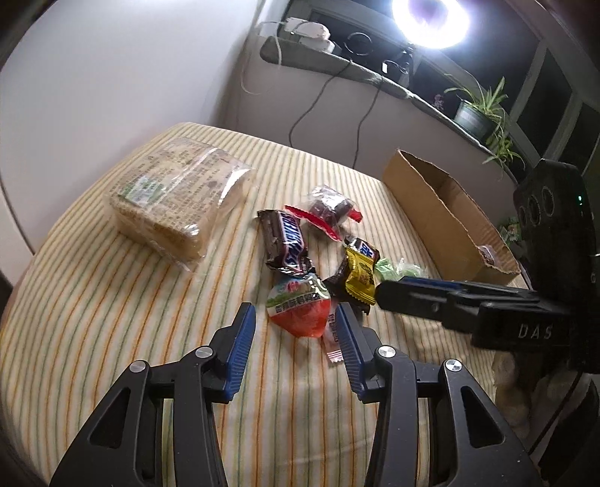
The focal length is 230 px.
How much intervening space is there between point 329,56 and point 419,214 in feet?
1.58

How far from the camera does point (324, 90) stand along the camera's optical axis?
501 millimetres

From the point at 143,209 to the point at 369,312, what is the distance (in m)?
0.17

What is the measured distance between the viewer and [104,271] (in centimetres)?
11.7

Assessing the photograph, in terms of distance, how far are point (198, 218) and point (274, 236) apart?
2.32 inches

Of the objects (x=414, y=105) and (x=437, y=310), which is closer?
(x=437, y=310)

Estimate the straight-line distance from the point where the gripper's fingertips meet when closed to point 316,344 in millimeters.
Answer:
31

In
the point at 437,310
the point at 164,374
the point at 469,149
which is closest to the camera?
the point at 164,374

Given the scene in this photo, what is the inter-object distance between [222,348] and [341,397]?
3.38 inches

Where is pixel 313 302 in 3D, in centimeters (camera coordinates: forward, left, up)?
(13.7, -1.0, -3.2)

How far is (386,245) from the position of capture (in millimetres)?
242

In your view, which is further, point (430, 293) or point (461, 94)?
point (461, 94)

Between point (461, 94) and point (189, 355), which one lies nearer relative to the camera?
point (189, 355)

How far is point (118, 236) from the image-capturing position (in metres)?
0.14

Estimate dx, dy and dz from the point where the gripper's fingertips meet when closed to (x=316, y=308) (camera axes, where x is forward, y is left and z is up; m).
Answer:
(0.004, -0.012, -0.001)

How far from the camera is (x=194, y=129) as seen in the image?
28.5 centimetres

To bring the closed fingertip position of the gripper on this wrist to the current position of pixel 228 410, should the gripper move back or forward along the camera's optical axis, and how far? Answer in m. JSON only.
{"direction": "back", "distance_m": 0.035}

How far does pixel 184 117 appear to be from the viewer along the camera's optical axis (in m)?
0.35

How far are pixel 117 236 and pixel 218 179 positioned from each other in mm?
93

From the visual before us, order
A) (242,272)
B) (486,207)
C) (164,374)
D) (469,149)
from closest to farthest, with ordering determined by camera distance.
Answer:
(164,374)
(242,272)
(469,149)
(486,207)

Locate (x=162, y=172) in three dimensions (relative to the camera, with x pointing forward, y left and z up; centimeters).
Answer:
(14.5, 10.0, 5.7)

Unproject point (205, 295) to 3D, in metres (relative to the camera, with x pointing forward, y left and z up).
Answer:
(0.137, 0.058, -0.030)

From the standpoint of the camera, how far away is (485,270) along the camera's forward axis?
0.607 feet

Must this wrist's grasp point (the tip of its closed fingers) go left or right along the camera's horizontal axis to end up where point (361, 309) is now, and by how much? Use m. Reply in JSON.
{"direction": "right", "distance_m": 0.047}

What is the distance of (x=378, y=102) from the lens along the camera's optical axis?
508mm

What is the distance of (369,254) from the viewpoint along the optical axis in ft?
0.62

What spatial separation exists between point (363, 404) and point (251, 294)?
0.10m
